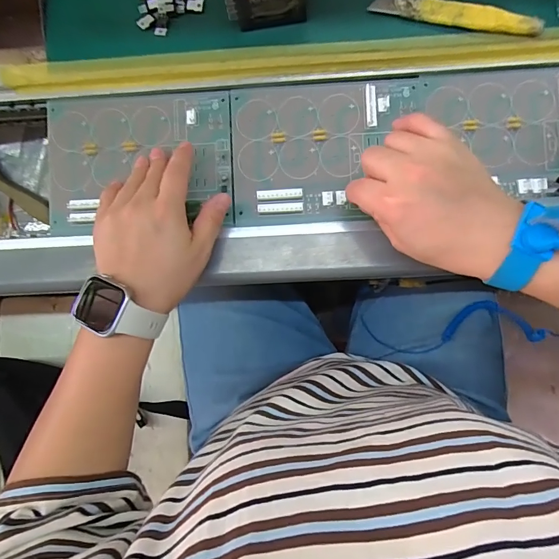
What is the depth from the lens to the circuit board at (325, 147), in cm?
35.0
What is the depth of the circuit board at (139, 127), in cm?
35.9
